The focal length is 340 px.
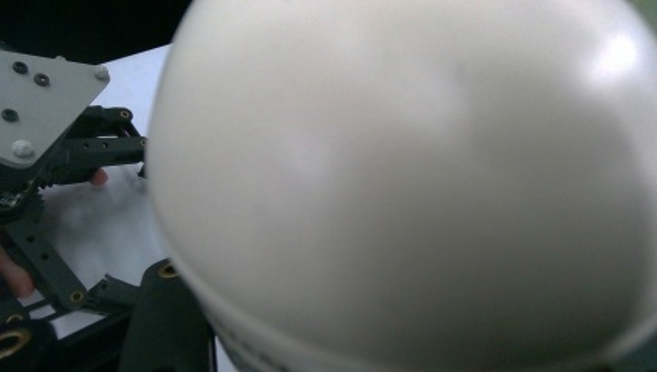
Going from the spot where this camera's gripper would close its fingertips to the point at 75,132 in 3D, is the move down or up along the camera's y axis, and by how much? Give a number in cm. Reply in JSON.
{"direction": "up", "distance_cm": 4.0}

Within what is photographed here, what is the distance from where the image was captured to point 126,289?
0.569ft

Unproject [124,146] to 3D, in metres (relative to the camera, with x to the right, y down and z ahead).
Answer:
(-0.127, -0.025, 0.209)

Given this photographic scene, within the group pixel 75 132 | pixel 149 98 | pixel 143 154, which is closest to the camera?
pixel 75 132

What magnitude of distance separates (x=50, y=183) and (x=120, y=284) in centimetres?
6.9

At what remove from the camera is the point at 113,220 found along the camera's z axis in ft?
0.776

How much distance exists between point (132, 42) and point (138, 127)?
0.208m

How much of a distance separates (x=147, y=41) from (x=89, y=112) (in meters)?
0.288

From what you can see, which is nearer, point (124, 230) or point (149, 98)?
point (124, 230)

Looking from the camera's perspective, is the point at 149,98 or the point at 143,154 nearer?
the point at 143,154

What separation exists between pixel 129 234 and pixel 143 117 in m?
0.120

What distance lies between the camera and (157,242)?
0.228 metres

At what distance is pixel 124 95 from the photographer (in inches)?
12.35

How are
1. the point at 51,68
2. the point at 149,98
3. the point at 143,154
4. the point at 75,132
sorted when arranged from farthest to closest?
1. the point at 149,98
2. the point at 143,154
3. the point at 75,132
4. the point at 51,68

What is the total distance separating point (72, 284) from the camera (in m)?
0.159

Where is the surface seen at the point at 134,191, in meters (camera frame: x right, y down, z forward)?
(-0.145, 0.004, 0.252)

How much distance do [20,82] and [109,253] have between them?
0.125 metres

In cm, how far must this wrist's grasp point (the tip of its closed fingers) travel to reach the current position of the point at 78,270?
20.3

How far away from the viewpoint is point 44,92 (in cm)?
13.9

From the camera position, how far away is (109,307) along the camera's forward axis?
6.69 inches

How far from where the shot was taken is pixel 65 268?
16.1cm

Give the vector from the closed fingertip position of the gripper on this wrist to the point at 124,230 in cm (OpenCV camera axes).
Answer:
(-15.0, 2.2, 12.1)

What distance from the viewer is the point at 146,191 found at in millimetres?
252

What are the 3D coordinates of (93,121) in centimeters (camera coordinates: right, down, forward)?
(-14.1, -3.9, 20.2)
